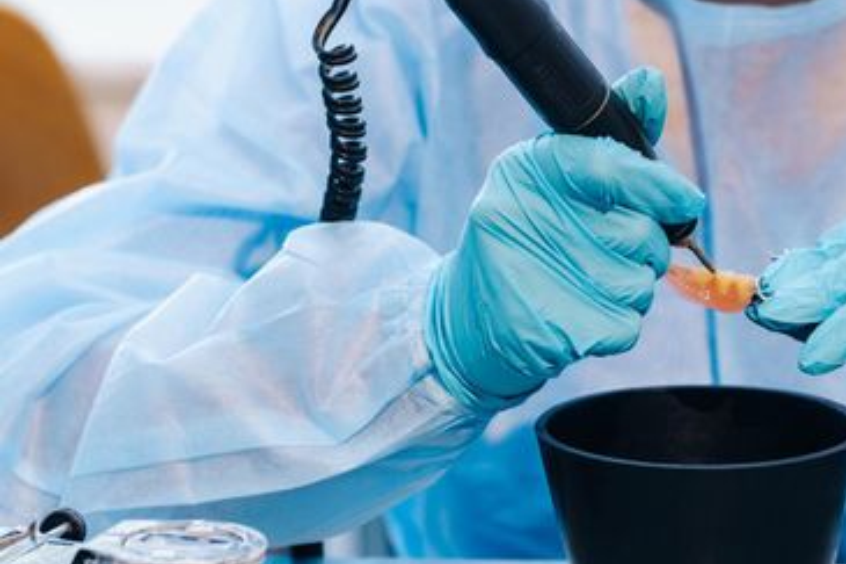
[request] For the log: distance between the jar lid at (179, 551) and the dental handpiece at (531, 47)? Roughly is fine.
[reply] I get 25 centimeters.
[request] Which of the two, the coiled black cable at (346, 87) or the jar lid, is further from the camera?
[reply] The coiled black cable is the farther one.
